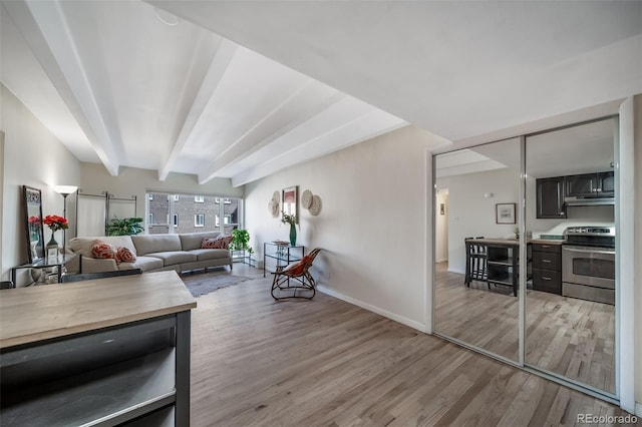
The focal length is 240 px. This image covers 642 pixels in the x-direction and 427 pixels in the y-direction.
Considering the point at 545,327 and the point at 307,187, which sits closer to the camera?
the point at 545,327

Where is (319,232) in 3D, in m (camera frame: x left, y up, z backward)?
(0.03, -0.35, -4.57)

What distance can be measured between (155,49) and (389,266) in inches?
131

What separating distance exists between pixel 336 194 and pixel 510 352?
2942 millimetres

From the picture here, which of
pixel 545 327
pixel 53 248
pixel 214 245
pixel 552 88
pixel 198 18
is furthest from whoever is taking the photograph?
pixel 214 245

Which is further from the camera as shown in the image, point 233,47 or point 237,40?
point 233,47

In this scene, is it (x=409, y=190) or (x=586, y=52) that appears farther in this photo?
(x=409, y=190)

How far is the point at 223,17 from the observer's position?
1029 mm

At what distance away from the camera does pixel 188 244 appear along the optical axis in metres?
6.18

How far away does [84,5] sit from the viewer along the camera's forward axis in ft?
4.89

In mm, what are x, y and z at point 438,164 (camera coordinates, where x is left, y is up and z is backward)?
(-1444, 596, -2951)

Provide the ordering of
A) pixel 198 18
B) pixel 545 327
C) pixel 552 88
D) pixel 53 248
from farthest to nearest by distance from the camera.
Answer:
pixel 53 248
pixel 545 327
pixel 552 88
pixel 198 18

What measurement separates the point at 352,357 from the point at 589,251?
233 cm

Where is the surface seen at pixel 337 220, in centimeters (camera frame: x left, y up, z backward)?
(-29, -11, -417)

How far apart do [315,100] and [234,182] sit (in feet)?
18.7

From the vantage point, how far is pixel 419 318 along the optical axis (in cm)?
289

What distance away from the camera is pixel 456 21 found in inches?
41.4

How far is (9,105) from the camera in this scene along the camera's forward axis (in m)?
2.35

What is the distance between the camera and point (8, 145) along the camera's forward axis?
7.73 feet

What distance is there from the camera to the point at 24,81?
221cm

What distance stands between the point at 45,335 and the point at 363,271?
3277 millimetres

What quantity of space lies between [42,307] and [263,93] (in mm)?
2301

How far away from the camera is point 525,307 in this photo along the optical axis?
87.2 inches
